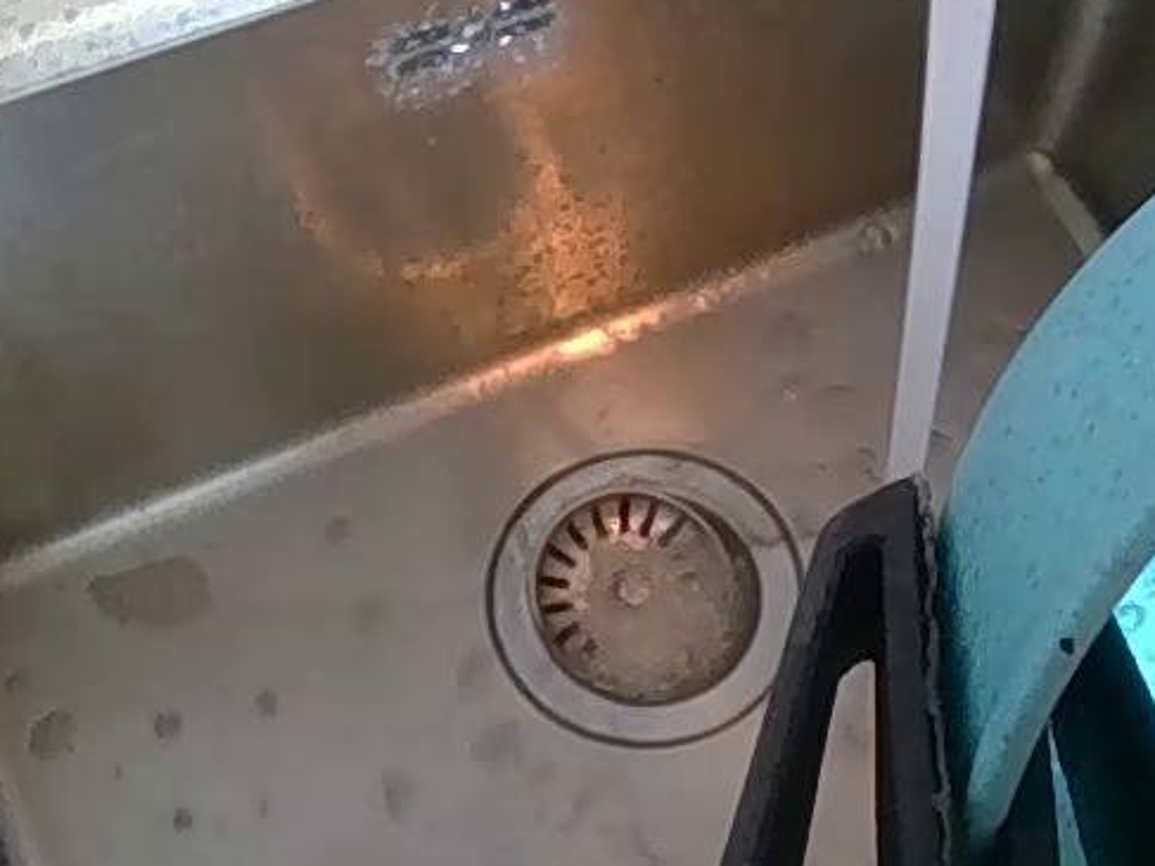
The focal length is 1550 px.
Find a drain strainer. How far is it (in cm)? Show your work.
Location: (639, 582)
Endpoints: (609, 738), (668, 454)
Size in pixels = √((668 − 609)² + (738 − 454)²) = 290 px
Real size ≈ 11.1 cm
Distance from the camera = focal length × real size ÷ size in pixels = 1550 × 11.1 ÷ 290 = 59.3 cm
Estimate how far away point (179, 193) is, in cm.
43.6
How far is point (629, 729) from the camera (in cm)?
57.6
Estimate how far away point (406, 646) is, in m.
0.574
